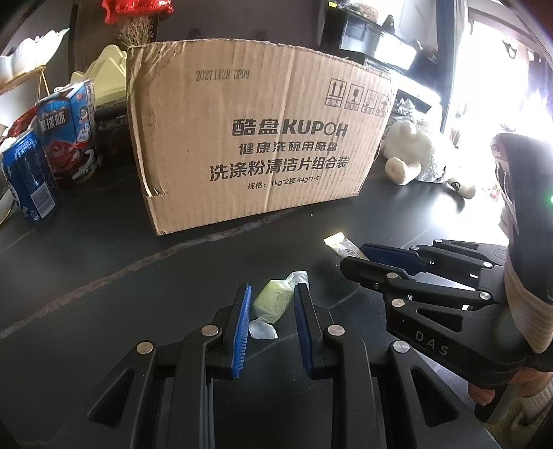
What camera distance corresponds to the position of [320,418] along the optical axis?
0.309ft

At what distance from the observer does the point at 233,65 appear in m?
0.103

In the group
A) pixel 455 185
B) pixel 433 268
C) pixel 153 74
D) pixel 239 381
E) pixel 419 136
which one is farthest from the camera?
pixel 455 185

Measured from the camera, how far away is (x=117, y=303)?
12.3 centimetres

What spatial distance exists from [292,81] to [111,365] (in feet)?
0.752

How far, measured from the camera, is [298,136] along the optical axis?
16.1 centimetres

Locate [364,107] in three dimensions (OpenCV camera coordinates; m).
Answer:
(0.079, -0.106, 0.163)

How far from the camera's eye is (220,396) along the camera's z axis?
0.098 m

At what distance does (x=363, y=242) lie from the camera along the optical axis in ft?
0.693

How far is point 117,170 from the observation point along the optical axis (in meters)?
0.237

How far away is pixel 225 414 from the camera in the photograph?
9.0 cm

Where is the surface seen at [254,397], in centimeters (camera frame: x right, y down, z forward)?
(-1.3, 10.4, 10.1)

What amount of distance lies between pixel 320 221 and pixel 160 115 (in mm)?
176

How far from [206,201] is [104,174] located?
0.659 feet

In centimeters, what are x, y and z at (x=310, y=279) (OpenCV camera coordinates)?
(2.7, 4.5, 17.1)

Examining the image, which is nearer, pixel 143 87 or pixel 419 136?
pixel 143 87

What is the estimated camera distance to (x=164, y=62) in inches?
3.28

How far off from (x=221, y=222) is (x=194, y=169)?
0.069m

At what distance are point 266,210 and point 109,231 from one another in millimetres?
159

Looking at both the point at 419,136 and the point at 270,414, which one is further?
the point at 419,136

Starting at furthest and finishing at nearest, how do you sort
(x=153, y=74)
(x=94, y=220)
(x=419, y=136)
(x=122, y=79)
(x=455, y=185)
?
(x=455, y=185) > (x=419, y=136) > (x=122, y=79) > (x=94, y=220) > (x=153, y=74)

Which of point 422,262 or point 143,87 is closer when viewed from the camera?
point 143,87

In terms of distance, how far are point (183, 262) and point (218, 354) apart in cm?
11.2
